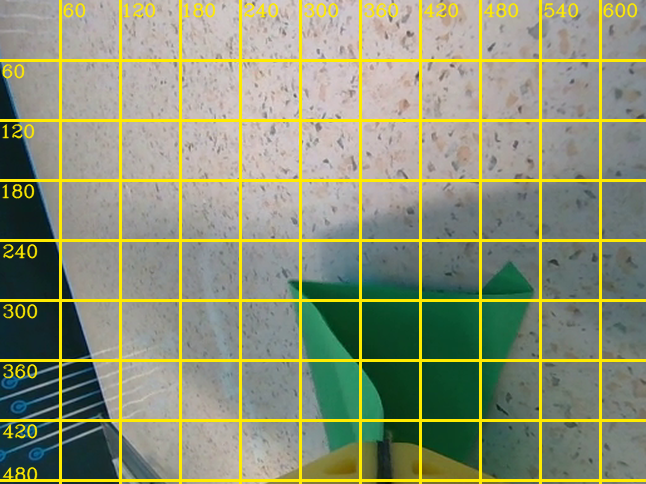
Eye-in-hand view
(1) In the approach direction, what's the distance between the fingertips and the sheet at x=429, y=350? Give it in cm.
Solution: 5.3 cm
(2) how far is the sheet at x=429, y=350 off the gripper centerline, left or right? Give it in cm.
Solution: 1.3 cm right
